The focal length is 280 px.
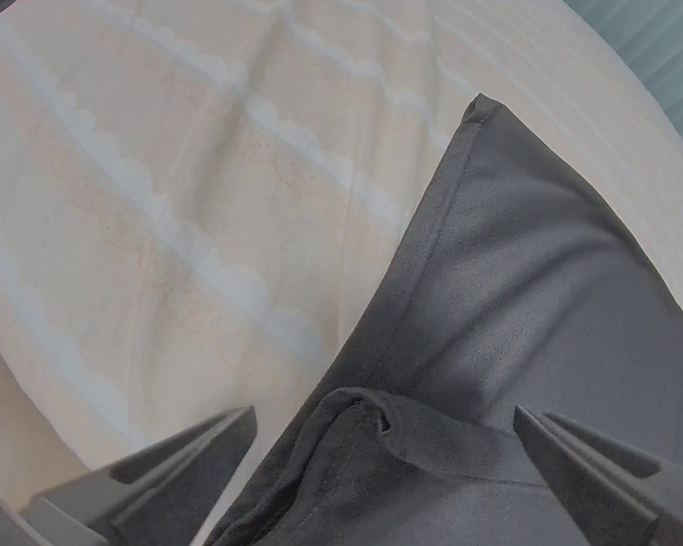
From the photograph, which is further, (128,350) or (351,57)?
(351,57)

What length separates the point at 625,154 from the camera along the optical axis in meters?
0.248

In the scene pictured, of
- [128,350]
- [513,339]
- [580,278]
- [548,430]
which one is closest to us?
[548,430]

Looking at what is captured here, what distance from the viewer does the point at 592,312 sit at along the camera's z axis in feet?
0.466

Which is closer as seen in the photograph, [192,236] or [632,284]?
[192,236]

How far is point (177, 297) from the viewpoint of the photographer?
0.358ft

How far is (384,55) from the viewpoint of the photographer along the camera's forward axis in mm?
175

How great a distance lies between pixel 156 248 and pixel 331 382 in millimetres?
90

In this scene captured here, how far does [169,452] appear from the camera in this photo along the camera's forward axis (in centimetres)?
6.1

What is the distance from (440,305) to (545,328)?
70mm

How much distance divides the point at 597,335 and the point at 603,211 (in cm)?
11.3

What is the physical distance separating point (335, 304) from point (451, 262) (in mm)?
57

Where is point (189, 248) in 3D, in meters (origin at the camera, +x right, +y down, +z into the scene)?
(-0.065, -0.010, 0.115)

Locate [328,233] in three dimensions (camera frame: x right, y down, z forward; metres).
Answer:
(-0.006, -0.018, 0.131)

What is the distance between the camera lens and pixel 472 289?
12.5 centimetres

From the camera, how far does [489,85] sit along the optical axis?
0.650ft

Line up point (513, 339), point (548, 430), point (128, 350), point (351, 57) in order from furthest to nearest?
point (351, 57)
point (513, 339)
point (128, 350)
point (548, 430)

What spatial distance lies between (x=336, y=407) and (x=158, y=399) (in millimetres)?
71

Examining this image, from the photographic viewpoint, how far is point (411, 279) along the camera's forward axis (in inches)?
4.60

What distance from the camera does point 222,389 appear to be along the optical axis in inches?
4.11

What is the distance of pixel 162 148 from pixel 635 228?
409 millimetres

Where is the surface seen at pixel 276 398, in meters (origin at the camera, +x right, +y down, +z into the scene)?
(-0.027, 0.050, 0.108)
